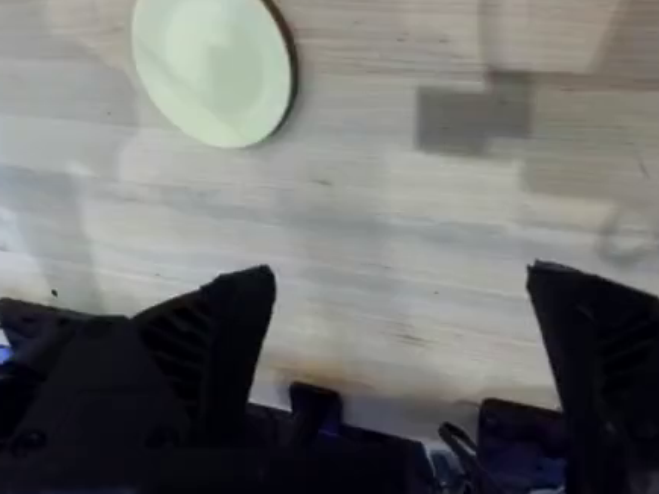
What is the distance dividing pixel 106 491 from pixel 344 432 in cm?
42.2

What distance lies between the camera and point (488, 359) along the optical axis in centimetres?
40.2

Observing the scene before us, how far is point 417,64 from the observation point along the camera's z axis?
317mm

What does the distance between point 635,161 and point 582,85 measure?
0.174 ft

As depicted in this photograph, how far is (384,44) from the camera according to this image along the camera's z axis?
0.32m

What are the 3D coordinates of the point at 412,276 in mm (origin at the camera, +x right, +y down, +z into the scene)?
(60, 21, 393)

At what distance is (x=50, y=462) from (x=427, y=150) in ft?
0.89

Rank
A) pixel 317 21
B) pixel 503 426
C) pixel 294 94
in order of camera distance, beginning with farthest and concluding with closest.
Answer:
pixel 503 426, pixel 294 94, pixel 317 21

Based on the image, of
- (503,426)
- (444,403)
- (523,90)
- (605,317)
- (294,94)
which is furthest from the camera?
(444,403)

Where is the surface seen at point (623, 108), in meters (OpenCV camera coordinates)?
(0.159, -0.075, 0.282)

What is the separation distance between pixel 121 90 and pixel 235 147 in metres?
0.10

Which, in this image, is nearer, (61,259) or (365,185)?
(365,185)

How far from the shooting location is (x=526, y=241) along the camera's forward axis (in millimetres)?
343

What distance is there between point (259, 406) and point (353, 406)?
0.324ft

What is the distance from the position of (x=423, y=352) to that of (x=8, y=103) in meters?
0.38

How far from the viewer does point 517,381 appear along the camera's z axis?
0.40 meters

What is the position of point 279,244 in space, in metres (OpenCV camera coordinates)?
(-0.037, -0.002, 0.428)

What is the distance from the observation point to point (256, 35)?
342mm

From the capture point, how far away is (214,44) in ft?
1.18

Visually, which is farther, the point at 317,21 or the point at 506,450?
the point at 506,450

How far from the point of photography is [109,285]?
20.95 inches

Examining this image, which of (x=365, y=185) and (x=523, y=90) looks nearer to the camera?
(x=523, y=90)

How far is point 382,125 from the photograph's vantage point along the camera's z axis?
34.5 centimetres
